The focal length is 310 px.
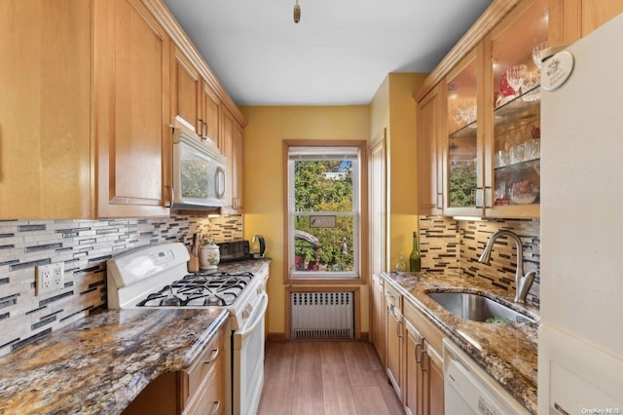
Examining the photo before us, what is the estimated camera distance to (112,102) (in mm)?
1074

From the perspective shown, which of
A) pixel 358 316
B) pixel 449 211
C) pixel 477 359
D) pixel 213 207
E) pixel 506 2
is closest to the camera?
pixel 477 359

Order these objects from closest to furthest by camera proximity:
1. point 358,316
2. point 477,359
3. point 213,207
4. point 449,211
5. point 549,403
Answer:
1. point 549,403
2. point 477,359
3. point 449,211
4. point 213,207
5. point 358,316

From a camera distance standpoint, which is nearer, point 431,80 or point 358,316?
point 431,80

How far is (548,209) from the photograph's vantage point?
628 millimetres

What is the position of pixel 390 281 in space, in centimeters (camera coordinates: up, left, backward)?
(-52, -56, -218)

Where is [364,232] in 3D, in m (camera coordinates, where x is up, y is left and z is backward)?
(-0.26, -0.56, -3.24)

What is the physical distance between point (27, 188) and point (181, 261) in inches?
48.5

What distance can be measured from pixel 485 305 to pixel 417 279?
18.4 inches

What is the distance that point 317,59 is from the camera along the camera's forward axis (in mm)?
2271

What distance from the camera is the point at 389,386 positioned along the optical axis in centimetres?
239

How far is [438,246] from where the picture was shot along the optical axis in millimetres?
2492

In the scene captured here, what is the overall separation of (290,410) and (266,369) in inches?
22.7

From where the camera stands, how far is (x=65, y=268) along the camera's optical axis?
123 cm

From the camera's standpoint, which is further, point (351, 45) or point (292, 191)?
point (292, 191)

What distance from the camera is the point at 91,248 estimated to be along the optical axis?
138 cm

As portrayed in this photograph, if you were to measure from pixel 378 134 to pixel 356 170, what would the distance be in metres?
0.56

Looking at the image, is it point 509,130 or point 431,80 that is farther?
point 431,80

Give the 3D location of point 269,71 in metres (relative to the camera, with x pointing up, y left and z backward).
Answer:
(1.09, 0.34, -2.47)

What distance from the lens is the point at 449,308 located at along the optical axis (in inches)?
74.2

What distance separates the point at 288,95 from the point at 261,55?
756mm

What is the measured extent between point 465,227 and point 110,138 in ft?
7.76

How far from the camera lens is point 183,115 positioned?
5.56 feet
